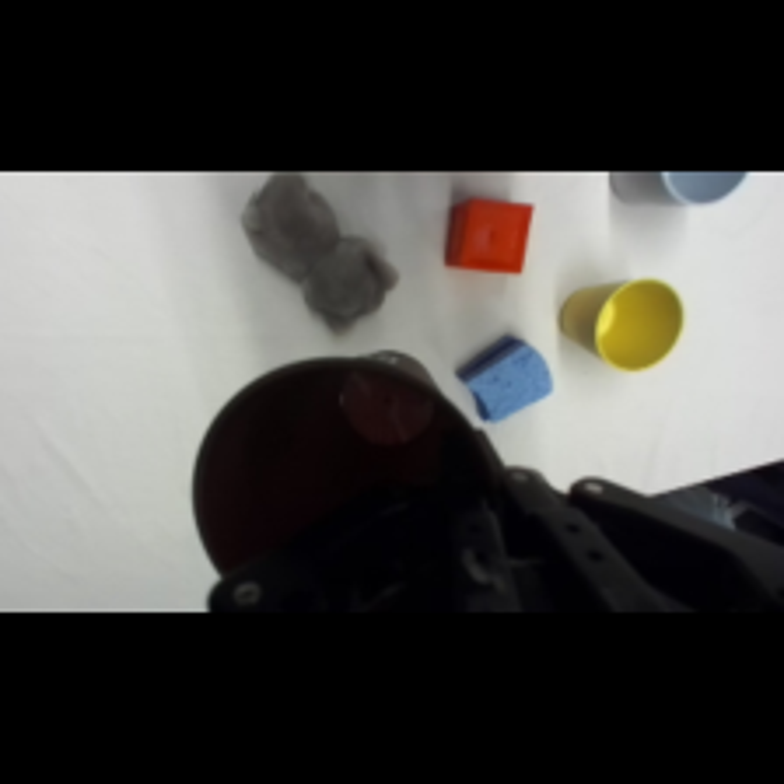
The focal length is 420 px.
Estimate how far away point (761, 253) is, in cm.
44.0
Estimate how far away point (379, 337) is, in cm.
42.0
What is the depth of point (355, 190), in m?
0.380
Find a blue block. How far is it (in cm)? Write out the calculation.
Location: (509, 376)
Endpoints: (474, 395), (542, 358)
Size in pixels = sqrt((542 - 474)**2 + (395 - 358)**2) = 77 px
True size ~ 7.2 cm
Distance = focal length * true size / size in pixels = 420 * 7.2 / 77 = 39.3 cm
